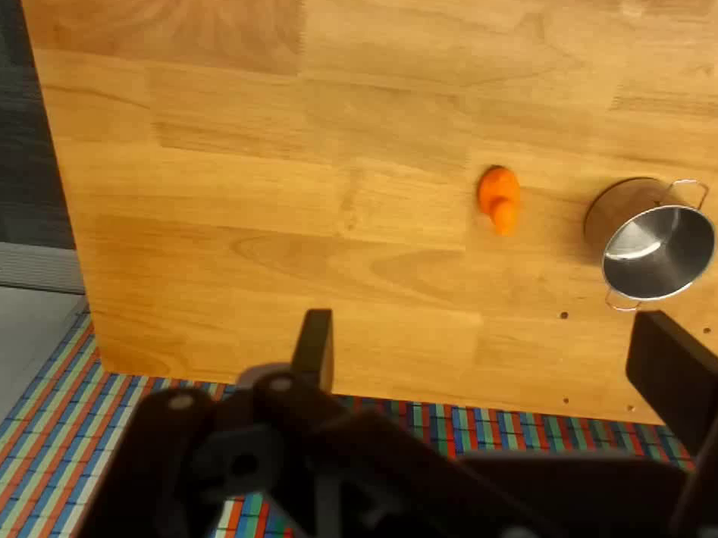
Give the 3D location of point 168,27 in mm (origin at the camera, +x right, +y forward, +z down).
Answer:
(-155, 461, -197)

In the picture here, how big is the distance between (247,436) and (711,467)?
8.1cm

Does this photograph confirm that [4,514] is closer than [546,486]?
No

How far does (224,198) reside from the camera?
0.542 m

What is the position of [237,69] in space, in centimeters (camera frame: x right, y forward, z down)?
(-10.2, 47.5, -16.9)

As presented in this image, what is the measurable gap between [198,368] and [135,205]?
20.8 cm

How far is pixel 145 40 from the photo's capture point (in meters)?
0.468

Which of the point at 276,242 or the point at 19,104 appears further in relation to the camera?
the point at 19,104

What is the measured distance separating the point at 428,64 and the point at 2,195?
1.440 m

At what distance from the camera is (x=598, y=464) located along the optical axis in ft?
0.306

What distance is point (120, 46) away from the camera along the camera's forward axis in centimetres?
47.1

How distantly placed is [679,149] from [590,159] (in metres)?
0.077

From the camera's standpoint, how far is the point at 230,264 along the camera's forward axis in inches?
22.86

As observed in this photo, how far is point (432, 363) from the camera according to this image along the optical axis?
0.637m

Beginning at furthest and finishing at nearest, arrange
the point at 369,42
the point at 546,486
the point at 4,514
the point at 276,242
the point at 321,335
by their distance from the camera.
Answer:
the point at 4,514
the point at 276,242
the point at 369,42
the point at 321,335
the point at 546,486

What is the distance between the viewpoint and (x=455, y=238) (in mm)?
549

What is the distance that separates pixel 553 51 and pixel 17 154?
4.681 ft

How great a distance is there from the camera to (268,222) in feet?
1.813

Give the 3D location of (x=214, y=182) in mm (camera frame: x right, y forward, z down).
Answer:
(-137, 533, -82)

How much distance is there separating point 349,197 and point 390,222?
1.83 inches

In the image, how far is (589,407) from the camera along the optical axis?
66.2 centimetres

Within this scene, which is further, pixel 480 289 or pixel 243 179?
pixel 480 289

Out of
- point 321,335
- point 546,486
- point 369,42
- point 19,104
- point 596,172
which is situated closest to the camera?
point 546,486
